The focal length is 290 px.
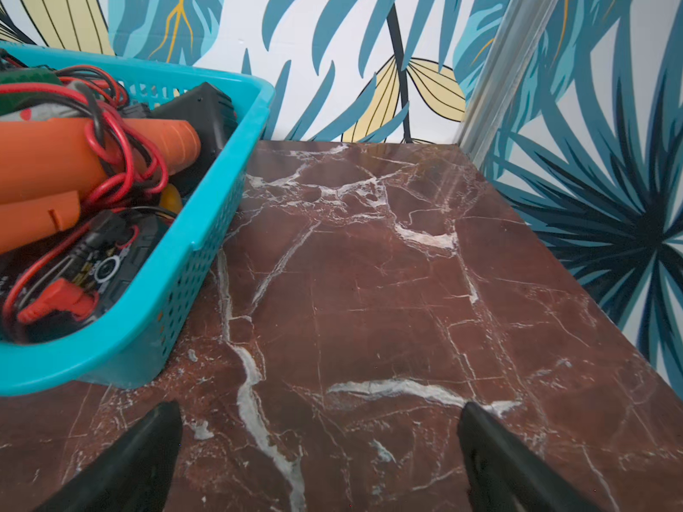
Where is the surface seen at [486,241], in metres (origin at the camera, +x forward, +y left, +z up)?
(0.320, -0.151, 0.015)

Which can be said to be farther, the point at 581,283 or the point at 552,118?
the point at 552,118

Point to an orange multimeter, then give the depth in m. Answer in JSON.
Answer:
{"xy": [1, 177], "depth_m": 0.091}

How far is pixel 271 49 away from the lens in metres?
0.360

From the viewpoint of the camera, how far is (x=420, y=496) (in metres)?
0.163

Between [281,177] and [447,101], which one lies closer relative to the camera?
[281,177]

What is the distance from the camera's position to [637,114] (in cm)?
29.3

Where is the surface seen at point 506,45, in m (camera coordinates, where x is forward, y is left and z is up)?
(0.400, -0.217, 0.262)

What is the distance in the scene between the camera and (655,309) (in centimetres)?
28.9

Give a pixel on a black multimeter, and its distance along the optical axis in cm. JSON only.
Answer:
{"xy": [98, 266], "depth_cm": 12.6}

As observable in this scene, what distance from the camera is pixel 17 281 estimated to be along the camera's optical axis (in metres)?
0.116

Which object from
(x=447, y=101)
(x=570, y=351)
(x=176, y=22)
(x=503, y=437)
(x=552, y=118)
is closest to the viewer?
(x=503, y=437)

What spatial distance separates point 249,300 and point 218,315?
0.083ft

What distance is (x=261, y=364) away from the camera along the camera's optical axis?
0.640 feet

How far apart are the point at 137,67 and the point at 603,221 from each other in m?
0.481

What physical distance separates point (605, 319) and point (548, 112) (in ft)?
0.801

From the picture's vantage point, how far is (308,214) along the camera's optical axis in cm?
30.5

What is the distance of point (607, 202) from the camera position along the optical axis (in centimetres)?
32.1

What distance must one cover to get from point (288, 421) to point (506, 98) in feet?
1.581
